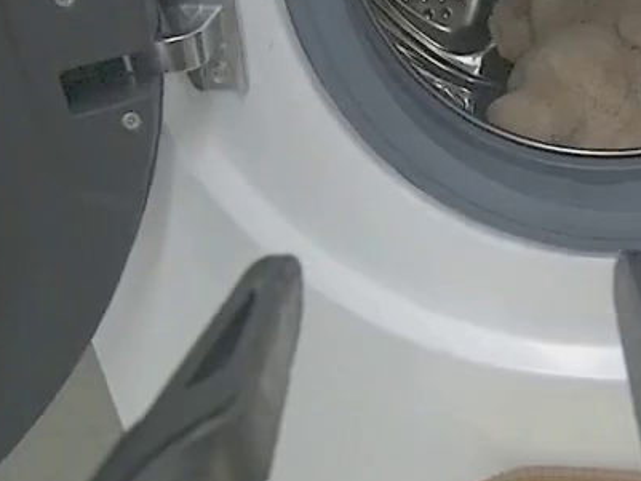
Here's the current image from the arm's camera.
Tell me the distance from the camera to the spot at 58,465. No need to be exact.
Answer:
The distance from the camera to the spot at 58,465 is 74 cm.
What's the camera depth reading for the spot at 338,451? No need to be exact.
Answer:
In camera coordinates, the spot at 338,451 has a depth of 52 cm.
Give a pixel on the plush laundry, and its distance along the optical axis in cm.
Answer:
593,66, 58 cm
